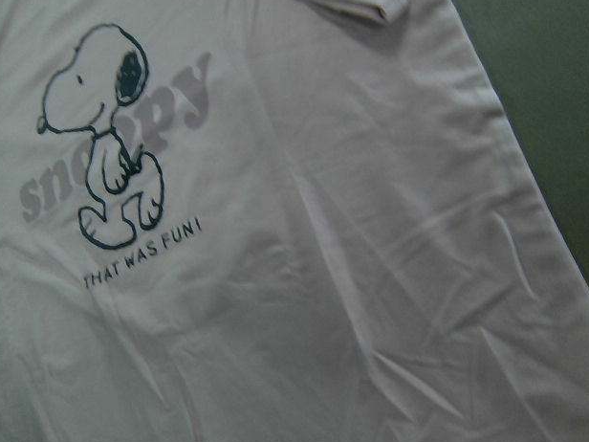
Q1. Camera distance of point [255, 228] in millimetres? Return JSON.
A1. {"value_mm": 270}

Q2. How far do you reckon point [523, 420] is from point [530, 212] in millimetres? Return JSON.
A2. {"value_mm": 96}

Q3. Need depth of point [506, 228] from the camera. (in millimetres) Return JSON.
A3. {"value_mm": 212}

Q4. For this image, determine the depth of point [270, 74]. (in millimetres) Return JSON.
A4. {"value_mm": 272}

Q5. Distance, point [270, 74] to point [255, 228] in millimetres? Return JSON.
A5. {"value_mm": 96}

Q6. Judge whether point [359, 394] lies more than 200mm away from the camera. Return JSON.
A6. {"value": true}

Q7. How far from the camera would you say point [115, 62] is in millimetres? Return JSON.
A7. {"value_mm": 330}

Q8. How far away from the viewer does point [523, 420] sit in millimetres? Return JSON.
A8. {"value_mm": 205}

